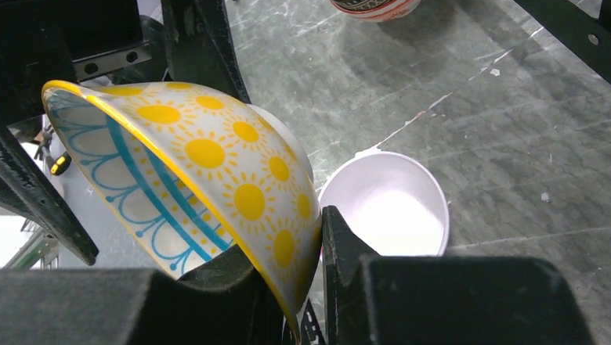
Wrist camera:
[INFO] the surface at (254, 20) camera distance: 49.2 centimetres
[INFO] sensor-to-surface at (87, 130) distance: 13.4 centimetres
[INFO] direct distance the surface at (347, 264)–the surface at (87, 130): 11.4 centimetres
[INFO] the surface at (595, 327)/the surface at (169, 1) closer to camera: the surface at (169, 1)
